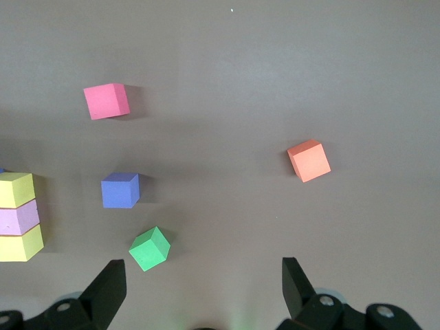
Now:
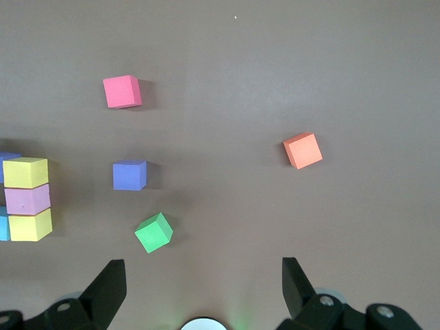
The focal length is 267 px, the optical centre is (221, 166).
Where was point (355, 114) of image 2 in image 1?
[368, 118]
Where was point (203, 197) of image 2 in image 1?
[201, 210]
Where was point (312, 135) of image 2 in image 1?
[319, 145]
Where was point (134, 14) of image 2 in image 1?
[115, 9]
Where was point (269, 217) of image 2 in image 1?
[272, 229]
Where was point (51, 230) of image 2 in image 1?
[42, 247]
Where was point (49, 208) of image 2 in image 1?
[38, 224]
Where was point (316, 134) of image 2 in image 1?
[324, 142]
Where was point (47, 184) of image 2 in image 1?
[33, 200]
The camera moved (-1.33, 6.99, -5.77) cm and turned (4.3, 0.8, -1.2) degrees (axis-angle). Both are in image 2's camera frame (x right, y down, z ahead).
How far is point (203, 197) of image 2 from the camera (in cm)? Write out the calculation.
In image 1: (201, 210)
Lens distortion: small
Without the rotation = (201, 210) rotated by (-4.3, -0.8, 1.2) degrees = (196, 230)
Shift in y = 230 - 197 = 33 px
Pixels from centre = 230 - 166 = 64 px
Depth = (focal length * move down - pixels from centre * move ahead) / shift = (267 * 6.99 - 64 * (-5.77)) / 33 = (1866.33 - (-369.28)) / 33 = 2235.61 / 33 = 67.7 cm
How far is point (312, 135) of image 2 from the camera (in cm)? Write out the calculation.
In image 1: (319, 145)
Lens distortion: small
Without the rotation = (319, 145) rotated by (-4.3, -0.8, 1.2) degrees = (315, 167)
Shift in y = 167 - 135 = 32 px
Pixels from centre = 167 - 166 = 1 px
Depth = (focal length * move down - pixels from centre * move ahead) / shift = (267 * 6.99 - 1 * (-5.77)) / 32 = (1866.33 - (-5.77)) / 32 = 1872.1 / 32 = 58.5 cm
